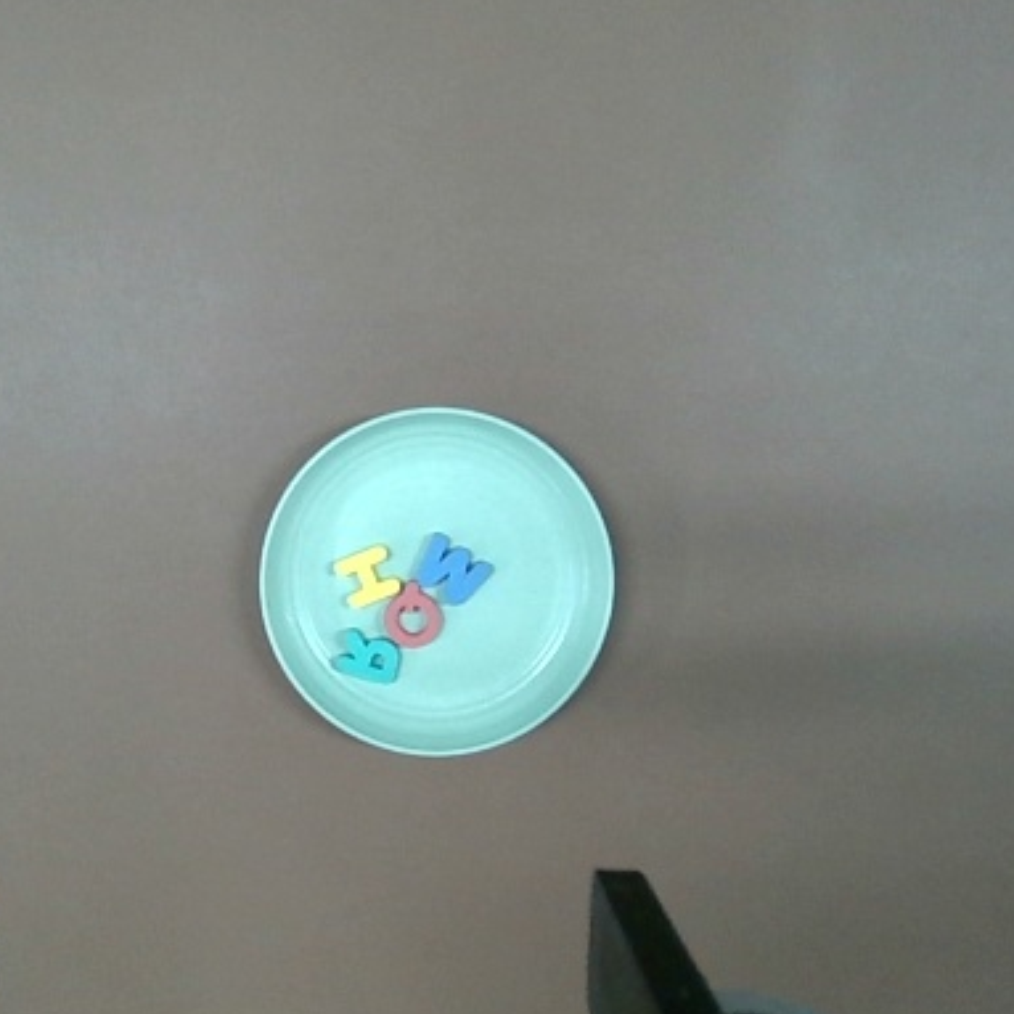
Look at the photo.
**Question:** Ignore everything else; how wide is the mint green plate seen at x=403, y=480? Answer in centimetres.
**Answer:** About 19.9 cm

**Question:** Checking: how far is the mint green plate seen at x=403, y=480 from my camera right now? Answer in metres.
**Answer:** About 0.596 m

